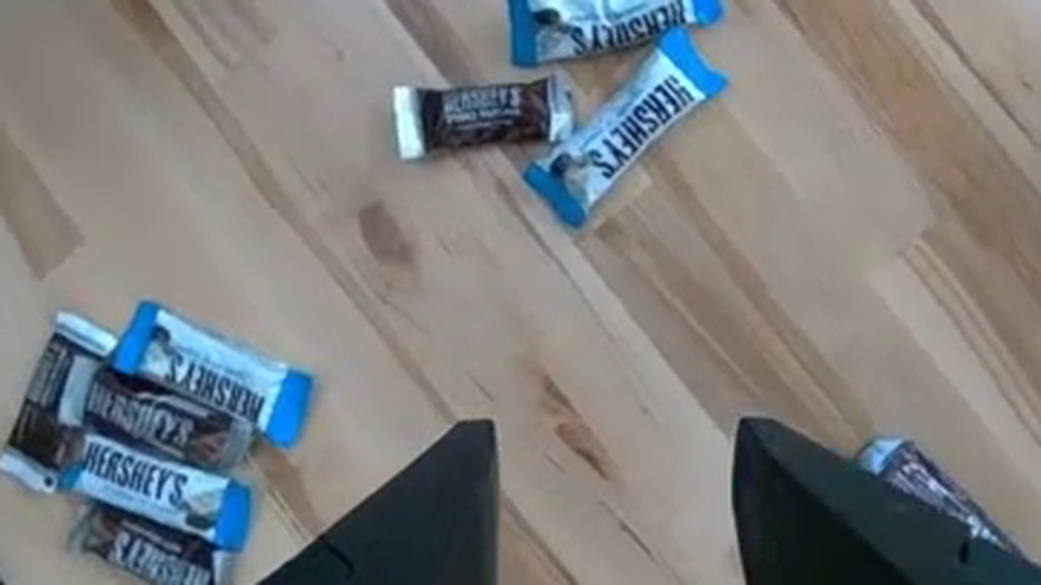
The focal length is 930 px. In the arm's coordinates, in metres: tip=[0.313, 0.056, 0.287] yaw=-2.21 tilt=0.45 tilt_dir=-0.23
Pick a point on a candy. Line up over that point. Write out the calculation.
Candy: at (612, 15)
Spot straight below the gripper: (699, 373)
Offset right in the picture ≈ -0.035 m
Offset up in the picture ≈ 0.151 m
Picture right, in the arm's axes = (cos(yaw), sin(yaw)) = (cos(-2.21), sin(-2.21)) = (-0.597, -0.803)
Picture up, in the arm's axes = (-sin(yaw), cos(yaw)) = (0.803, -0.597)
Move = offset right * picture right + offset up * picture up = -0.035 * (-0.597, -0.803) + 0.151 * (0.803, -0.597) = (0.142, -0.062) m
New position = tip + move = (0.313, 0.056) + (0.142, -0.062) = (0.455, -0.006) m
Length of the move = sqrt(0.142^2 + (-0.062)^2) = 0.155 m
Already lined up (within 0.02 m)? 0.155 >= 0.02, so no
